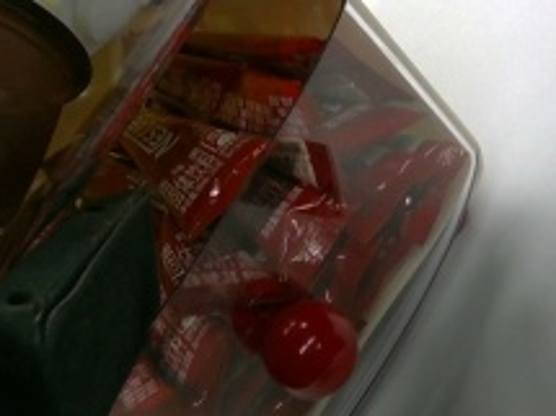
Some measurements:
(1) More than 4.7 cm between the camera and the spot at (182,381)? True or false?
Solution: true
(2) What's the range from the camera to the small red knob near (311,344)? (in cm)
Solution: 10
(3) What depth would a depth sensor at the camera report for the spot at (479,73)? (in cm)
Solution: 18
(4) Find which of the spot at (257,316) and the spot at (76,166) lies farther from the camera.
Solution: spot at (257,316)
